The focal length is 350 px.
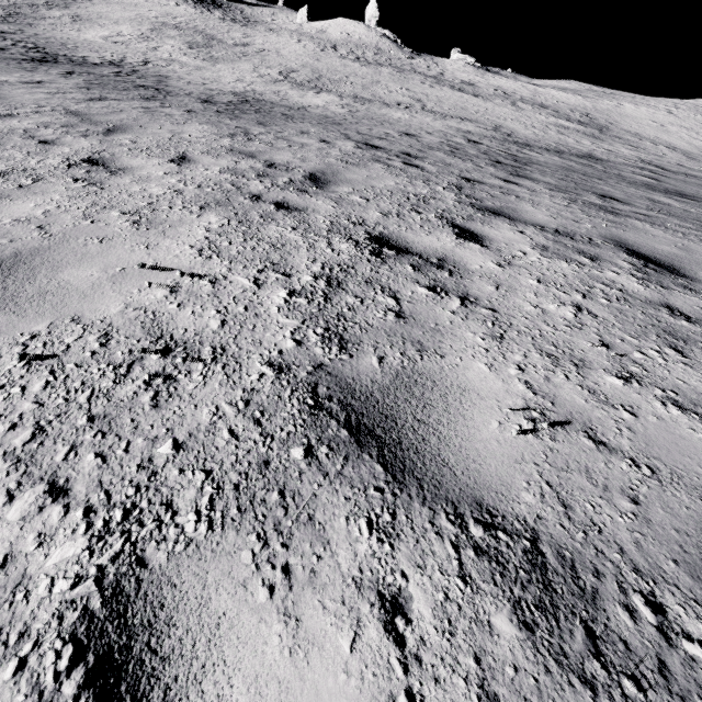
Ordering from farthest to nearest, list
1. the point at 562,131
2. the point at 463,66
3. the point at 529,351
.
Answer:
the point at 463,66 > the point at 562,131 > the point at 529,351

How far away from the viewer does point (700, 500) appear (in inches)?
56.4

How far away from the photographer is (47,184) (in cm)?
369

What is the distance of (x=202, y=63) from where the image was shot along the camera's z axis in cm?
2708

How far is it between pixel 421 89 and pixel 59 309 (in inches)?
1352

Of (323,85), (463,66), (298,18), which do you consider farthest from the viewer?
(298,18)

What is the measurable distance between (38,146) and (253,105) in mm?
10490

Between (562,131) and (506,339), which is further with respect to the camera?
(562,131)

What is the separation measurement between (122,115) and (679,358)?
995 centimetres

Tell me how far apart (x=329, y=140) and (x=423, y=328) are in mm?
7697

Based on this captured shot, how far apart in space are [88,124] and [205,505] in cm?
809

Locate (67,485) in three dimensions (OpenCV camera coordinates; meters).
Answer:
(-1.00, 0.47, 1.23)

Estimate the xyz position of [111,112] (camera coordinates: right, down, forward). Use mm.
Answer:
(-5161, -5137, 7559)

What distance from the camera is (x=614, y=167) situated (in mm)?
13422

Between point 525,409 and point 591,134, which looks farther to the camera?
point 591,134

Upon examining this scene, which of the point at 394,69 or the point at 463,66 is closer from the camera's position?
the point at 394,69

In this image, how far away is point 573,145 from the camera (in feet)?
59.5

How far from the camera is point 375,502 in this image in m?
1.29

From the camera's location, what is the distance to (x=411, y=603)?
1.05 meters

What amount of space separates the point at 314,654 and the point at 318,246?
2778 millimetres

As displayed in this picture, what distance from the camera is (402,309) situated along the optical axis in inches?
94.5

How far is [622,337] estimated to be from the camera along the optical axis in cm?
240

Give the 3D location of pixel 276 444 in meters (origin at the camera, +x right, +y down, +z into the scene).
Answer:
(-0.30, 0.39, 1.45)
